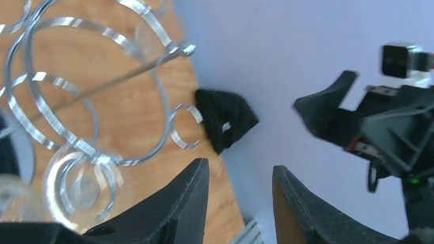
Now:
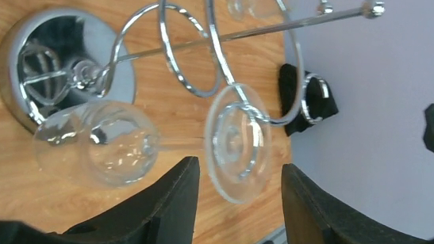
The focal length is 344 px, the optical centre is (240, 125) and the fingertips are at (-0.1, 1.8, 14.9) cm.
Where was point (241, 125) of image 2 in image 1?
[94, 173]
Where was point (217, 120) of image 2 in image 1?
[61, 176]
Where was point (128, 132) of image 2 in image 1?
[10, 203]
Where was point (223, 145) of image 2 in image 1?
[75, 196]
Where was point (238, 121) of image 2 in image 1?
[87, 172]
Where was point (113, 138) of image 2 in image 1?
[3, 210]
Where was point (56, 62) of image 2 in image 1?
out of view
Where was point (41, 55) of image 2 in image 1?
out of view
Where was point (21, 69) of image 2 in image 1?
out of view
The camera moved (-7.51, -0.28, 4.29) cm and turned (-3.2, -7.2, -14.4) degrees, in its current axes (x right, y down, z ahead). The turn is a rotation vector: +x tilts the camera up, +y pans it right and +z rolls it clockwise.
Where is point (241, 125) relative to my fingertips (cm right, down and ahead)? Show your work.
Match in image 1: (94, 173)
Lens distortion: small
With the camera's turn undone = (94, 173) rotated by (3.2, 7.2, 14.4) degrees = (138, 121)
Parallax in x = 138 - 241 = -103 px
Pixels from centre = 138 - 240 = -102 px
Depth = (focal length * move right - pixels from centre * move ahead) / parallax = (344 * (-7.51) - (-102) * 4.29) / (-103) = (-2583.44 - (-437.58)) / (-103) = -2145.86 / (-103) = 20.8 cm
Right of the camera = (x - centre x) * depth / focal length = (241 - 240) * 20.8 / 344 = 0.1 cm
Down from the camera = (y - centre y) * depth / focal length = (125 - 125) * 20.8 / 344 = 0.0 cm
Offset = (right, down, depth) - fingertips = (0.1, 0.0, 20.8) - (-0.1, 1.8, 14.9) = (0.2, -1.8, 5.9) cm
Would the fingertips close on that exact spot? no
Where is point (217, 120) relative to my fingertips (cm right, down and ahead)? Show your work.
Match in image 1: (61, 176)
Lens distortion: small
With the camera's turn undone = (61, 176) rotated by (3.2, 7.2, 14.4) degrees = (109, 116)
Parallax in x = 109 - 217 = -108 px
Pixels from centre = 109 - 240 = -131 px
Depth = (focal length * move right - pixels from centre * move ahead) / parallax = (344 * (-7.51) - (-131) * 4.29) / (-108) = (-2583.44 - (-561.99)) / (-108) = -2021.45 / (-108) = 18.7 cm
Right of the camera = (x - centre x) * depth / focal length = (217 - 240) * 18.7 / 344 = -1.3 cm
Down from the camera = (y - centre y) * depth / focal length = (120 - 125) * 18.7 / 344 = -0.3 cm
Offset = (right, down, depth) - fingertips = (-1.3, -0.3, 18.7) - (-0.1, 1.8, 14.9) = (-1.2, -2.1, 3.8) cm
Would the fingertips close on that exact spot? no
